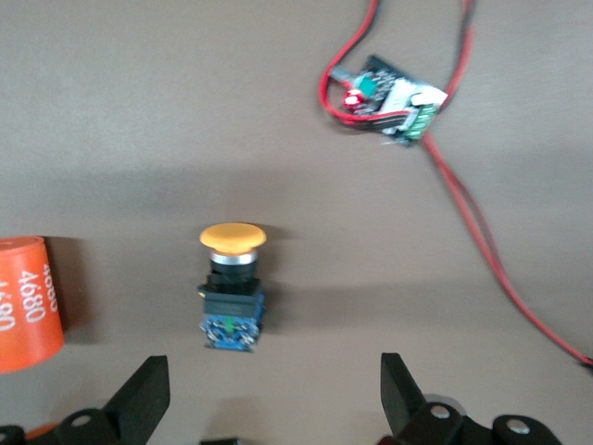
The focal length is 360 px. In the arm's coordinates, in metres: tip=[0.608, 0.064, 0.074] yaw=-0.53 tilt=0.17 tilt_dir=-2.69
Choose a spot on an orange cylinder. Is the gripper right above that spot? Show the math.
Orange cylinder: at (28, 302)
Where the gripper would land: (295, 289)
Gap right in the picture ≈ -0.171 m
Gap up in the picture ≈ 0.001 m
Picture right, in the arm's axes = (cos(yaw), sin(yaw)) = (cos(-0.53), sin(-0.53)) = (0.863, -0.506)
Picture up, in the arm's axes = (-sin(yaw), cos(yaw)) = (0.506, 0.863)
Move = gap right * picture right + gap up * picture up = -0.171 * (0.863, -0.506) + 0.001 * (0.506, 0.863) = (-0.147, 0.087) m
Goal = tip + move = (0.608, 0.064) + (-0.147, 0.087) = (0.461, 0.151) m
Length of the move = sqrt((-0.147)^2 + 0.087^2) = 0.171 m
Lined up (within 0.02 m)? 0.171 >= 0.02, so no
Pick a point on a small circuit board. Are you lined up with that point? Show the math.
Small circuit board: at (389, 97)
Where the gripper would land: (295, 289)
Gap right in the picture ≈ 0.057 m
Gap up in the picture ≈ 0.122 m
Picture right, in the arm's axes = (cos(yaw), sin(yaw)) = (cos(-0.53), sin(-0.53)) = (0.863, -0.506)
Picture up, in the arm's axes = (-sin(yaw), cos(yaw)) = (0.506, 0.863)
Move = gap right * picture right + gap up * picture up = 0.057 * (0.863, -0.506) + 0.122 * (0.506, 0.863) = (0.111, 0.076) m
Goal = tip + move = (0.608, 0.064) + (0.111, 0.076) = (0.719, 0.140) m
Length of the move = sqrt(0.111^2 + 0.076^2) = 0.135 m
Lined up (within 0.02 m)? 0.135 >= 0.02, so no
